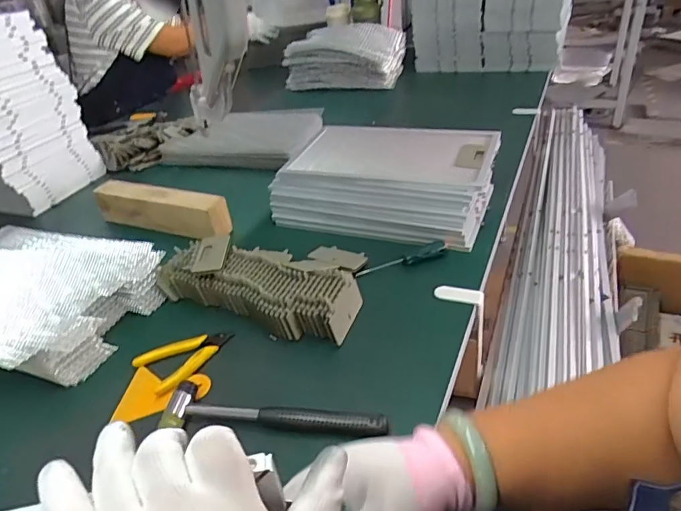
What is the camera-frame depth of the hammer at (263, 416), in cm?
51.1
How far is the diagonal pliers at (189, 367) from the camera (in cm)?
59.8
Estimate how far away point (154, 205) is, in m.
0.857
